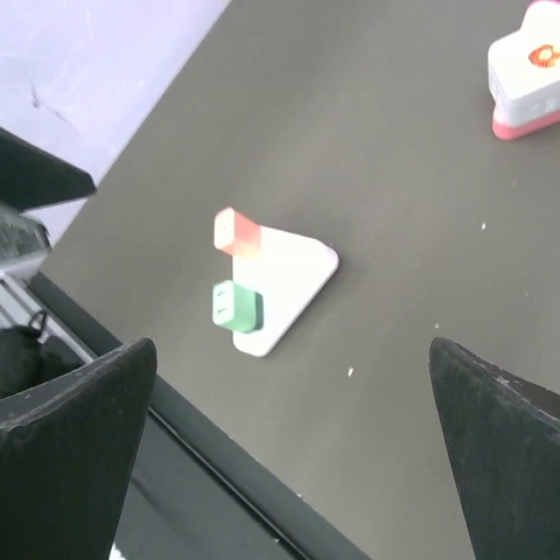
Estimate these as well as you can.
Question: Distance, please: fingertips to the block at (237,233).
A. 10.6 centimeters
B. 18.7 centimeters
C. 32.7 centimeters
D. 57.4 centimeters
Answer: C

